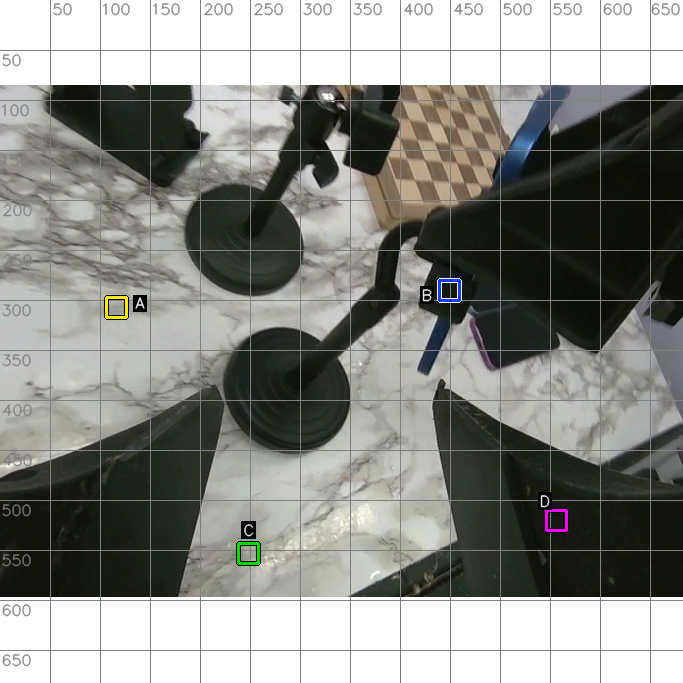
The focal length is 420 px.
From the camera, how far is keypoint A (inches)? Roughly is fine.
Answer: Roughly 13 in.
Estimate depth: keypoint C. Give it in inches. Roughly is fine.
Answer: Roughly 13 in.
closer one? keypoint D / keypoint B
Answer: Keypoint D.
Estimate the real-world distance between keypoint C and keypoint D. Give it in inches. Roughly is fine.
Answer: Roughly 12 in.
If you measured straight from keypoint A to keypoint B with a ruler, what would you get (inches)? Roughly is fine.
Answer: Roughly 11 in.
